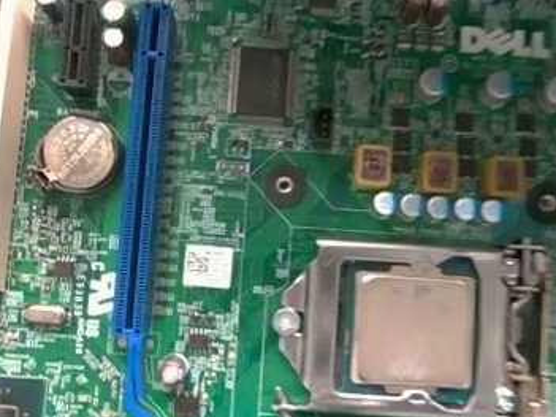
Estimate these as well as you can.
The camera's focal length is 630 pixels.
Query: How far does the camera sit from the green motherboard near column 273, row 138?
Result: The scene depth at the green motherboard near column 273, row 138 is 17.6 cm.
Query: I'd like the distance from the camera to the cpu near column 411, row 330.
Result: The distance between the lens and the cpu near column 411, row 330 is 16.6 cm.
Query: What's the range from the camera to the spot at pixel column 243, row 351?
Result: The range from the camera to the spot at pixel column 243, row 351 is 17.2 cm.
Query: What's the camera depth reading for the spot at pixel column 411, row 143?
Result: In this image, the depth of the spot at pixel column 411, row 143 is roughly 17.4 cm.
